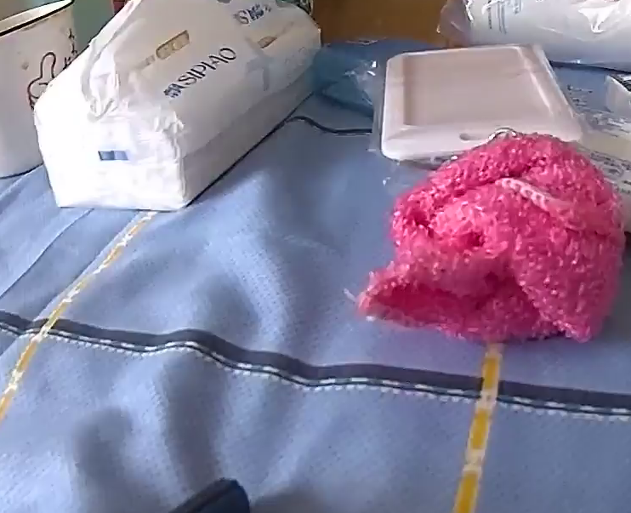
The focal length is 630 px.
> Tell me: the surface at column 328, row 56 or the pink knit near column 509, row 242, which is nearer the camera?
Going with the pink knit near column 509, row 242.
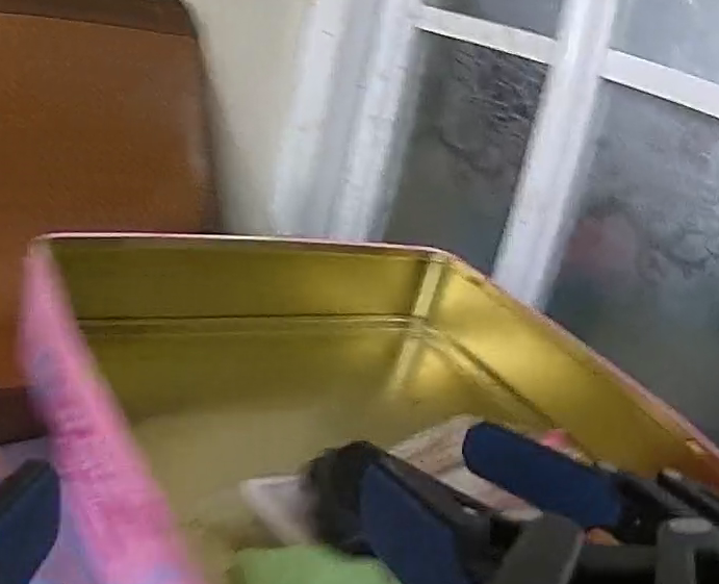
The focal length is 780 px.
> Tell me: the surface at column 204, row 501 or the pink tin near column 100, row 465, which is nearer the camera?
Going with the pink tin near column 100, row 465.
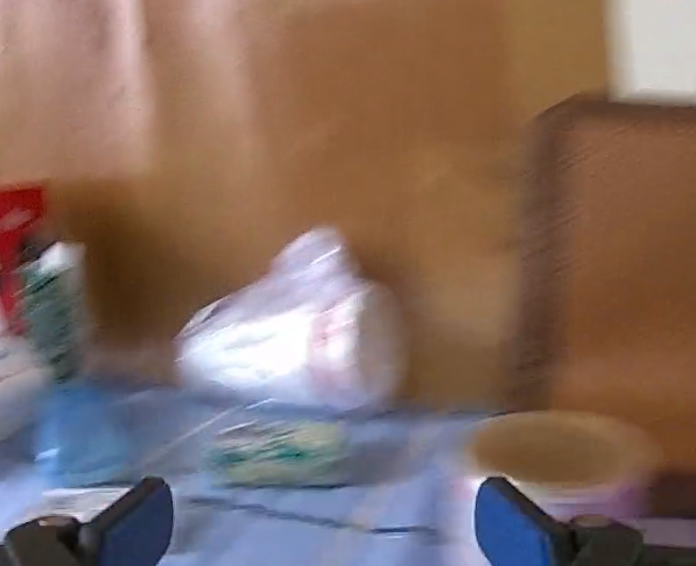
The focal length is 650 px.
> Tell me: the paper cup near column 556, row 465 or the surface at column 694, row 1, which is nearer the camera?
Going with the paper cup near column 556, row 465.
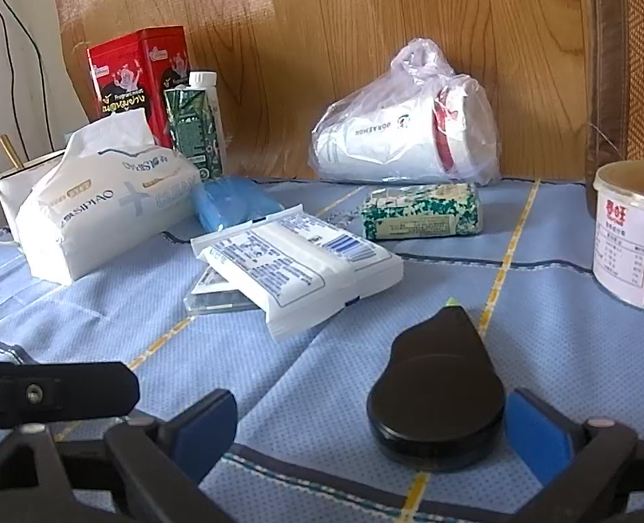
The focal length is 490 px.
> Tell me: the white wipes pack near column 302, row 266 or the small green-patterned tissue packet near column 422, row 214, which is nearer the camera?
Going with the white wipes pack.
